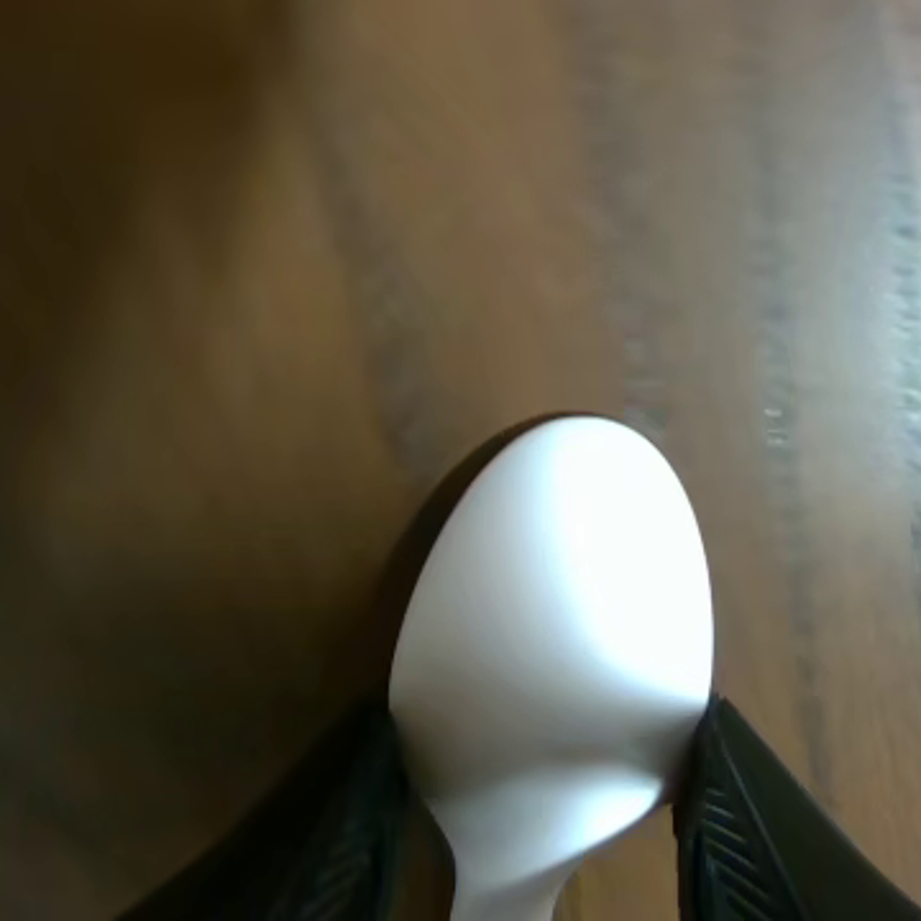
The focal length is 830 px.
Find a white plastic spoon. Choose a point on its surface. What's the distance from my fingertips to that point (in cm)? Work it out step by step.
Where the fingertips would meet: pixel (533, 761), depth ~ 9.5 cm
White plastic spoon: pixel (551, 679), depth ~ 8.8 cm
Ahead = object depth - fingertip depth = 8.8 - 9.5 = -0.7 cm
Right of the fingertips ~ 0.2 cm
Down from the fingertips ~ -1.1 cm
Total distance = sqrt(ahead**2 + right**2 + down**2) = sqrt((-0.7)**2 + 0.2**2 + (-1.1)**2) = 1.3 cm
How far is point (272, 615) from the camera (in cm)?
9.3
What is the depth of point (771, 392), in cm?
8.4
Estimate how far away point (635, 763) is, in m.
0.091
